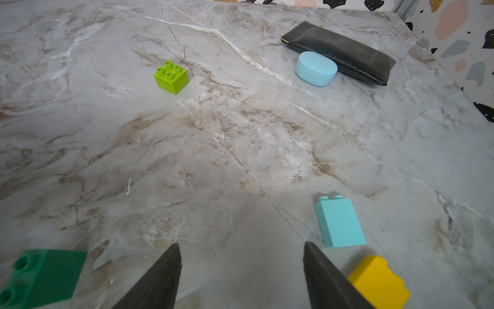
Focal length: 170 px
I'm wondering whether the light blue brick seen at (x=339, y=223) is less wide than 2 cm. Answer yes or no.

No.

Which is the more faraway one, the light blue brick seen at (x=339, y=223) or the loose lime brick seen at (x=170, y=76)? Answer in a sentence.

The more distant is the loose lime brick.

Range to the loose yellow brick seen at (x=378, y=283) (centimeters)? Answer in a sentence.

The camera is 14.1 cm from the loose yellow brick seen at (x=378, y=283).

